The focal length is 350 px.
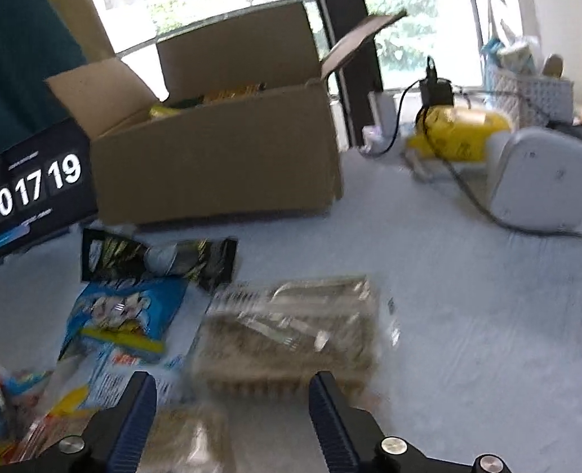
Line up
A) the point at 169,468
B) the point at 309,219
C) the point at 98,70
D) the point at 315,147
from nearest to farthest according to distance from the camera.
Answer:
the point at 169,468 → the point at 315,147 → the point at 309,219 → the point at 98,70

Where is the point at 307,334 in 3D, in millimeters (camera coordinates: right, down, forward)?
(10, 55, 194)

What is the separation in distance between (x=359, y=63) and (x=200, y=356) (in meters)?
0.482

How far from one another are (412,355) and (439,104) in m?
0.357

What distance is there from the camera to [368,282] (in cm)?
22.5

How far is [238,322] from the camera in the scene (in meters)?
0.208

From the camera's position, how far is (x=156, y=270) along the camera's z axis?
25.8cm

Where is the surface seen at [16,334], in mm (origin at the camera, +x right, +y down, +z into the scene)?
(-295, 98, 277)

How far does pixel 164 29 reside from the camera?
5.436ft

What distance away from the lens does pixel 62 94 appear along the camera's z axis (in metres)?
0.339

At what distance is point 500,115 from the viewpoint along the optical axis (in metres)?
0.350

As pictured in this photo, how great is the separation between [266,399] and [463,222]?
0.235 meters

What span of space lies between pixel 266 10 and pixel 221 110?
0.301 metres

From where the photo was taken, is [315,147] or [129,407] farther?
[315,147]

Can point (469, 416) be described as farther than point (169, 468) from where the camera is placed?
Yes

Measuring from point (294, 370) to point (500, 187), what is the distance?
0.696 feet

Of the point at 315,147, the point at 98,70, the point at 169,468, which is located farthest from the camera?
the point at 98,70

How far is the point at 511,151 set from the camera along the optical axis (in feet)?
0.697

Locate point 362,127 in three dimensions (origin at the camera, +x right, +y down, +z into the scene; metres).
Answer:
(0.114, -0.170, 0.515)

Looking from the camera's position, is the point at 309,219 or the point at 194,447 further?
the point at 309,219

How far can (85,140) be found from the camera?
0.462 meters

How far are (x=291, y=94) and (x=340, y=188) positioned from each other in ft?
0.362

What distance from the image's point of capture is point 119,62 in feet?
1.568
